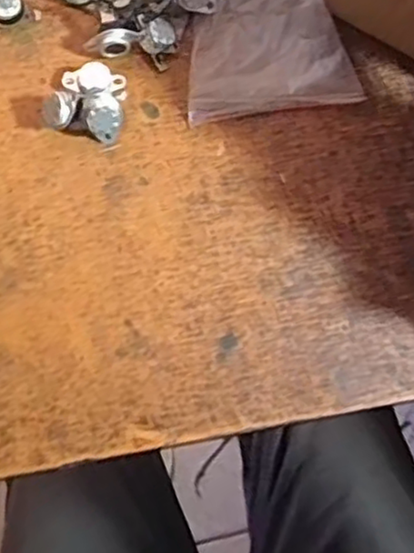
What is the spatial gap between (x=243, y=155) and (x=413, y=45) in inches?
4.27

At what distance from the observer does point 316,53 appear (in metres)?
0.35

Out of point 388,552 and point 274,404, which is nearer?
point 274,404

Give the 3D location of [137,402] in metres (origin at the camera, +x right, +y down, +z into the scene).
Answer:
(-0.031, 0.053, 0.312)

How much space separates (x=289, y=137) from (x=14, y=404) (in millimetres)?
181

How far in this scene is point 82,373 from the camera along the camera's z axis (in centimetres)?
31.1

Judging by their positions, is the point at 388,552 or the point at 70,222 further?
the point at 388,552

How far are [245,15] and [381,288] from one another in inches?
6.11

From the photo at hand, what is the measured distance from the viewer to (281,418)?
318 mm

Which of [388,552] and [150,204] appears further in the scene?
[388,552]

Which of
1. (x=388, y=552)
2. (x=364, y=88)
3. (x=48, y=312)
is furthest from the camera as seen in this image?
(x=388, y=552)

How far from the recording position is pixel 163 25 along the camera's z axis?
335 millimetres

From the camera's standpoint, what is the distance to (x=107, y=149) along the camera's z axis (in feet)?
1.08

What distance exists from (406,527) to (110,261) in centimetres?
41.4

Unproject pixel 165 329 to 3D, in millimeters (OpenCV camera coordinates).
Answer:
(-19, 22, 319)

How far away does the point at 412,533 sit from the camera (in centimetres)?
61.8

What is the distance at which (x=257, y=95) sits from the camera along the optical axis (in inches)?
13.33

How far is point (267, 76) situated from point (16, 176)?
5.36 inches

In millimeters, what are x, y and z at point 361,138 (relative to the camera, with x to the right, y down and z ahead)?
(78, -70, 349)

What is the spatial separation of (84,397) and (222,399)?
0.197 feet

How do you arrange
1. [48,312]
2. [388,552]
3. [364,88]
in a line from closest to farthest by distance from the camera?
[48,312] → [364,88] → [388,552]

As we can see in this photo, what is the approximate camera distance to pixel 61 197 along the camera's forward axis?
324 mm

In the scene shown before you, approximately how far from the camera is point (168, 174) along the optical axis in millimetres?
331
